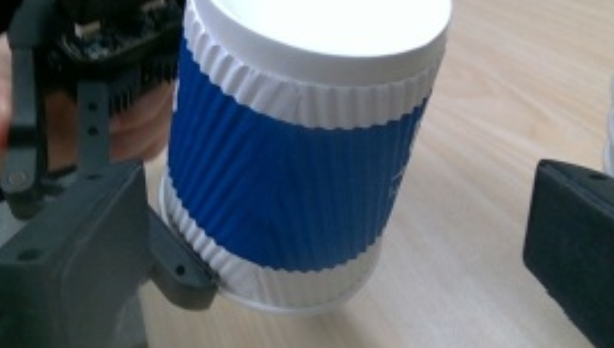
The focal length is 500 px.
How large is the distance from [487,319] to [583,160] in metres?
0.110

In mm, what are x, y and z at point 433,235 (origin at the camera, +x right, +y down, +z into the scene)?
(63, 31, 253)

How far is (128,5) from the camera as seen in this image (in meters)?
0.179

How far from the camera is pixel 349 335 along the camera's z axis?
8.78 inches

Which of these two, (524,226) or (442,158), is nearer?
(524,226)

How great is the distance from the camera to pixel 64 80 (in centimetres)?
17.4

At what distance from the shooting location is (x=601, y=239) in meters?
0.079

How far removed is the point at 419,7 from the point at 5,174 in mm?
127

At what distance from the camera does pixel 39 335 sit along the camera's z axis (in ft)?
0.208

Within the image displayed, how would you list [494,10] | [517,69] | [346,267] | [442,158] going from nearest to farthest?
[346,267], [442,158], [517,69], [494,10]

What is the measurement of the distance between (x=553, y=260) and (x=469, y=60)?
29.8 cm

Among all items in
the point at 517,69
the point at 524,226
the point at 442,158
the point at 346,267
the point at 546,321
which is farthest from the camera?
the point at 517,69

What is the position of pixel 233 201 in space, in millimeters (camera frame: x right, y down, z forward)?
(-19, 7, 130)

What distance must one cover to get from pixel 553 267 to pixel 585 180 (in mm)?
17

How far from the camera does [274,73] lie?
0.106 meters

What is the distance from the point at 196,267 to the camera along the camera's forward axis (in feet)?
0.468

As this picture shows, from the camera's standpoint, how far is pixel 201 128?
4.84 inches

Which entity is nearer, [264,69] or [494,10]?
[264,69]

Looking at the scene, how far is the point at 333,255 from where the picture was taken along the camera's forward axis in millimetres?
142

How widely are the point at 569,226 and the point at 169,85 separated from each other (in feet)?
0.544

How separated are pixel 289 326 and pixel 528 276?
0.110 metres

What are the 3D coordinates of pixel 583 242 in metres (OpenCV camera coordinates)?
(0.045, 0.011, 0.083)

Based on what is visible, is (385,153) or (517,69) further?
(517,69)
